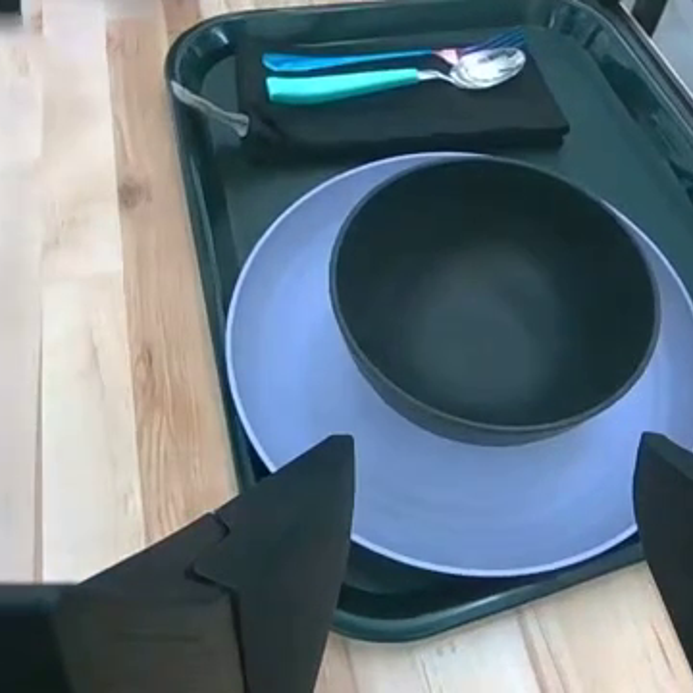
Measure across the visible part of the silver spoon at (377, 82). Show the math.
Actual size: about 19.7 cm
Edges: (270, 97), (523, 64)
Apparent size = sqrt((523 - 270)^2 + (97 - 64)^2) = 255 px
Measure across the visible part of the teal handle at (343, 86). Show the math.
Actual size: about 11.1 cm
Edges: (268, 92), (418, 82)
Apparent size = sqrt((418 - 268)^2 + (92 - 82)^2) = 150 px
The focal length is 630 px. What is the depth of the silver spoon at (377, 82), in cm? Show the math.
Depth = focal length * actual size / apparent size = 630 * 19.7 / 255 = 48.7 cm
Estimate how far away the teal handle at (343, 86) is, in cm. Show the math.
Depth = focal length * actual size / apparent size = 630 * 11.1 / 150 = 46.6 cm
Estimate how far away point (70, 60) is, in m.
0.449
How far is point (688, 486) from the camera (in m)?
0.085
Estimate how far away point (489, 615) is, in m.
0.274
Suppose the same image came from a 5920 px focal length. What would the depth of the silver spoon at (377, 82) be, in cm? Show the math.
Depth = focal length * actual size / apparent size = 5920 * 19.7 / 255 = 457.3 cm
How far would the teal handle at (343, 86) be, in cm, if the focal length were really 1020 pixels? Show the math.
Depth = focal length * actual size / apparent size = 1020 * 11.1 / 150 = 75.5 cm
